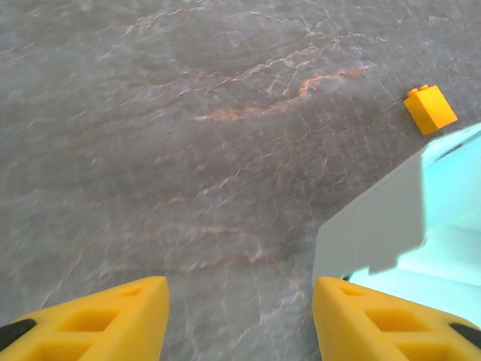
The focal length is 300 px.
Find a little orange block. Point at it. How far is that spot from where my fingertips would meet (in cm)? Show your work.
Where the fingertips would meet: at (240, 290), depth ≈ 9.4 cm
Little orange block: at (426, 104), depth ≈ 26.5 cm
Ahead = object depth - fingertip depth = 26.5 - 9.4 = 17.1 cm
Right of the fingertips ≈ 17.1 cm
Down from the fingertips ≈ -10.4 cm
Straight-line distance = √(ahead² + right² + down²) = √(17.1² + 17.1² + (-10.4)²) = 26.3 cm
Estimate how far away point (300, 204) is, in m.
0.214
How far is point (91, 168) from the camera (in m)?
0.178
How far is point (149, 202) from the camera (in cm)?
18.2
